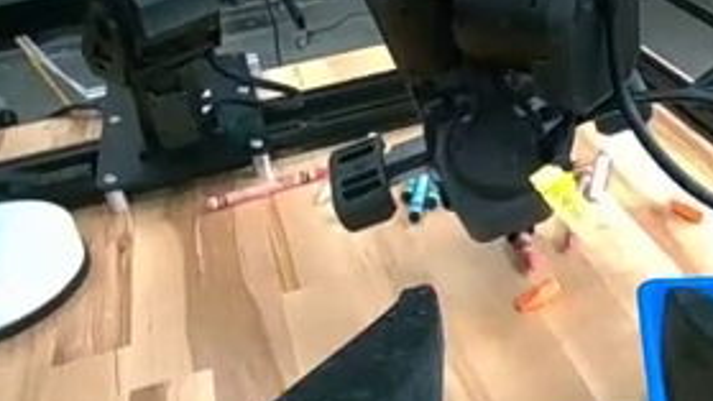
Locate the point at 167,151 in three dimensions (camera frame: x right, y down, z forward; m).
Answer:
(-0.139, -0.037, 0.653)

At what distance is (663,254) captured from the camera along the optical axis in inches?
18.63

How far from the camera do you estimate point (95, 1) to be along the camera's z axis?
589 millimetres

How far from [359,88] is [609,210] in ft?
0.89

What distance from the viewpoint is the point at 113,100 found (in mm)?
739

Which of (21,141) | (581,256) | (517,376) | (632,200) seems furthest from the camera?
(21,141)

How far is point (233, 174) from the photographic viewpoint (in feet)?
2.12

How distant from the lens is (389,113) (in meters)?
0.67

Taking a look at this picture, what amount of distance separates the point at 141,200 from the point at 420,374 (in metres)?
0.58

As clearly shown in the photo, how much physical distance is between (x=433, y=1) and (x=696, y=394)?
12.03 inches

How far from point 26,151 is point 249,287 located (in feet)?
0.99

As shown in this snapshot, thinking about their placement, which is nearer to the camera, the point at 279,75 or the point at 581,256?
the point at 581,256

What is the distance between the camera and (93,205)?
64.6 centimetres

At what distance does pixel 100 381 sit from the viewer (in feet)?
1.57

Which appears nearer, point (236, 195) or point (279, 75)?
point (236, 195)

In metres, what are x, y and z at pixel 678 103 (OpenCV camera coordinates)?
(0.245, -0.074, 0.599)

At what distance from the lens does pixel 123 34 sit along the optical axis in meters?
0.58

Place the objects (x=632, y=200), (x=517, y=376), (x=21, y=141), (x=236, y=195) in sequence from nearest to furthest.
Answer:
(x=517, y=376)
(x=632, y=200)
(x=236, y=195)
(x=21, y=141)

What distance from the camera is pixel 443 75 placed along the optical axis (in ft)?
1.31

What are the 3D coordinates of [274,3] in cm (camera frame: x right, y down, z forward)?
(-32.3, -81.7, 350.8)

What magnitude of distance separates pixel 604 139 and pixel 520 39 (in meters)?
0.28

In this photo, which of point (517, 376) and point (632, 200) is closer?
point (517, 376)

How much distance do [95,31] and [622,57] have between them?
15.47 inches
